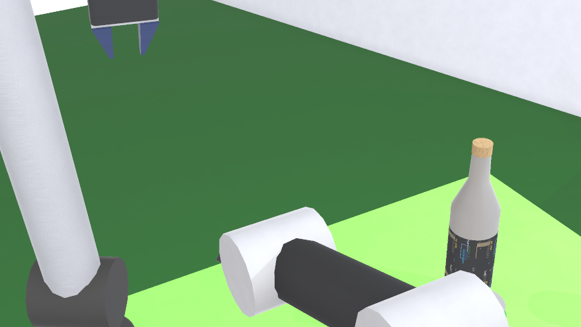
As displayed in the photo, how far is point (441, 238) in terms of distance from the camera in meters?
1.46

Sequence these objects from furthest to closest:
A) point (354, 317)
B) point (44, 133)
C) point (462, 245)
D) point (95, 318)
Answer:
point (462, 245) → point (95, 318) → point (44, 133) → point (354, 317)

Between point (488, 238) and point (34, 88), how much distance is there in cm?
70.0

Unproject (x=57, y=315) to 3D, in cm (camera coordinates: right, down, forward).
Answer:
(-33.2, 21.6, 111.7)

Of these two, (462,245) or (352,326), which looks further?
(462,245)

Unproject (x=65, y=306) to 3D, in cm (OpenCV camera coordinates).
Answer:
(-31.9, 20.2, 111.1)

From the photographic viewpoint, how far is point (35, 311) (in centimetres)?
111.9

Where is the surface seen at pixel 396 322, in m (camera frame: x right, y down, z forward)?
(0.079, 0.119, 0.587)

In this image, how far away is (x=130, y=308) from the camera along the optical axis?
1324 millimetres

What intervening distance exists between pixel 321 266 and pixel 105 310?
1.686ft

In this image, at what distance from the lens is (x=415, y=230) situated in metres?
1.48

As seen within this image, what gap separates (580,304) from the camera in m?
1.29

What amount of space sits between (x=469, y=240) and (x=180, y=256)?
1.88 m

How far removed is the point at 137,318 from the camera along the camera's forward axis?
1301 millimetres

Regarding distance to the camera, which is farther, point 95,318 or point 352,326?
point 95,318

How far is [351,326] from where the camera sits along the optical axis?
655mm

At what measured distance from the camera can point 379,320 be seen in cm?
59.8

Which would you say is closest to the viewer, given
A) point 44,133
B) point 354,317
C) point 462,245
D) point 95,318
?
point 354,317

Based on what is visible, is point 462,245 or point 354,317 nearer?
point 354,317

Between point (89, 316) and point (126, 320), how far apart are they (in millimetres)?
140

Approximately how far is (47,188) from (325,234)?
41.6 centimetres

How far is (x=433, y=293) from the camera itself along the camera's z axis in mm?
613

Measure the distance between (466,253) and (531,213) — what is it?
35.3cm
